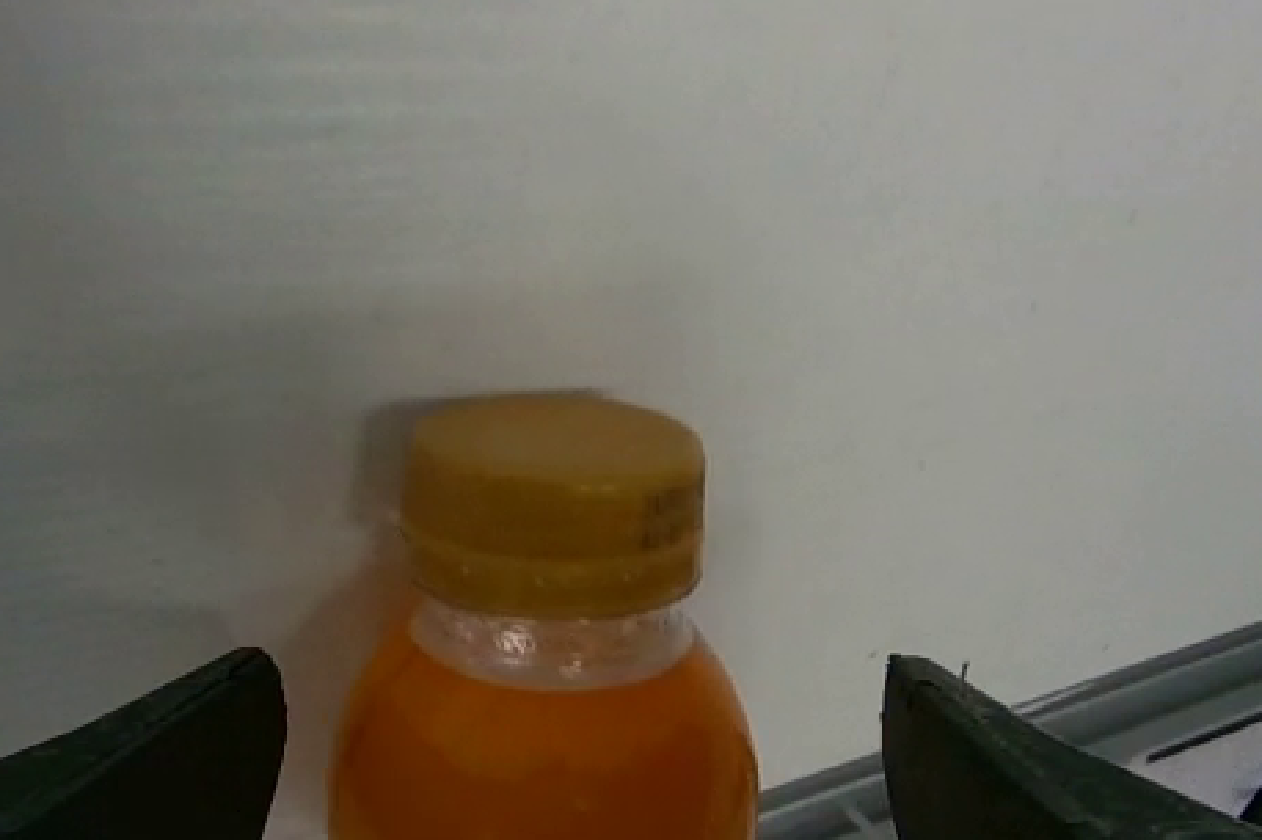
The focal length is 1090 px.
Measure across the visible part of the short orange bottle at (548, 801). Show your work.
Physical size ≈ 6.0 cm
Edges: (329, 801), (756, 801)
Apparent size = 756 - 329 = 427 px
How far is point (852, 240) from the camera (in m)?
0.170
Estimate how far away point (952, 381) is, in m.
0.201
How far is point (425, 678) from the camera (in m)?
0.143
